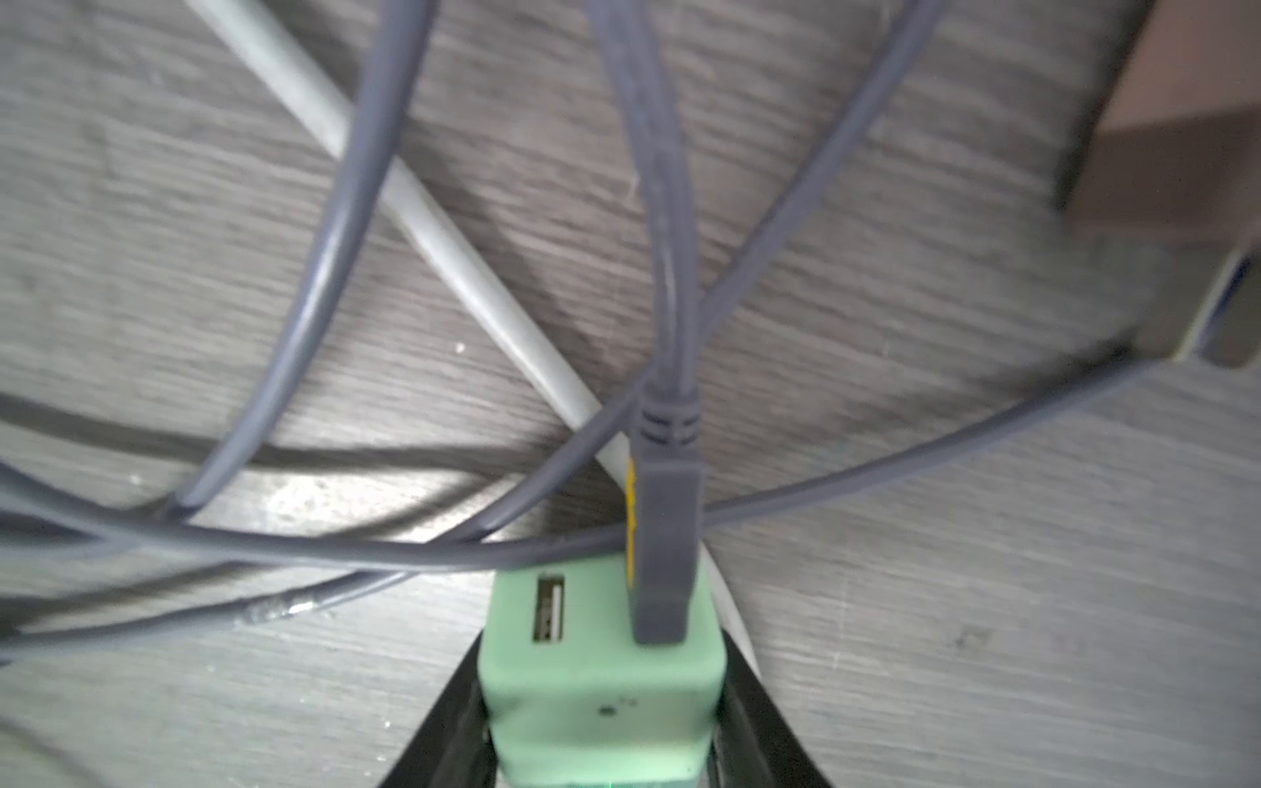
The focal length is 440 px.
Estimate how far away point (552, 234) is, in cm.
7.3
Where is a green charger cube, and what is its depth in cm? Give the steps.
Position in the image: (601, 707)
Edge pixels: (478, 673), (725, 669)
Size in pixels = √((725 − 478)² + (673 − 669)²) = 247 px
Real size ≈ 3.9 cm
Depth = focal length × real size ÷ size in pixels = 440 × 3.9 ÷ 247 = 6.9 cm
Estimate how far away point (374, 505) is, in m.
0.09
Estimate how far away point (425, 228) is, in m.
0.07
